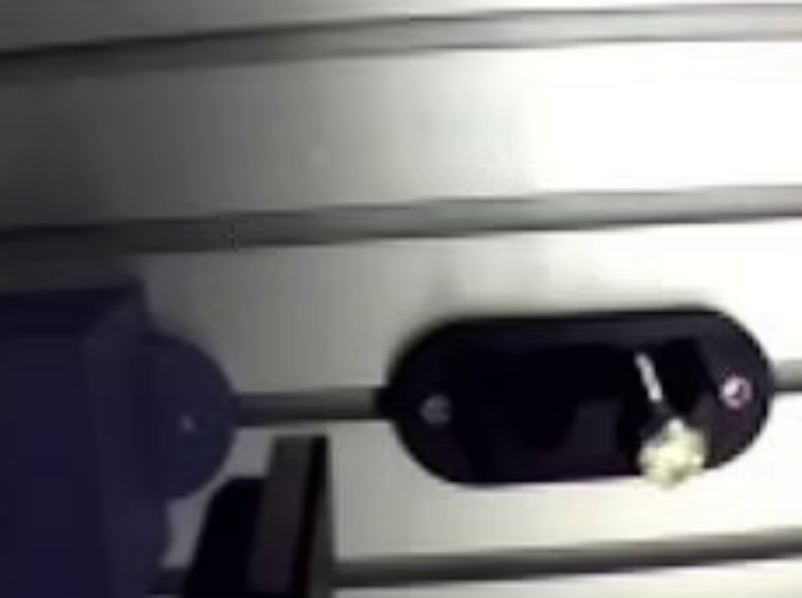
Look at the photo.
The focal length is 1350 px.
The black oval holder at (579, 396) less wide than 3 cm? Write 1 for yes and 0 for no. 0
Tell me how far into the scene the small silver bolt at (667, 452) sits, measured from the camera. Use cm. ~32.1 cm
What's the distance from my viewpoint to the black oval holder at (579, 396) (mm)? ~350 mm
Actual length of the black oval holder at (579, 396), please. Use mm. ~109 mm
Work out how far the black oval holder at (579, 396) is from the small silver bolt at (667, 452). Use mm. ~36 mm
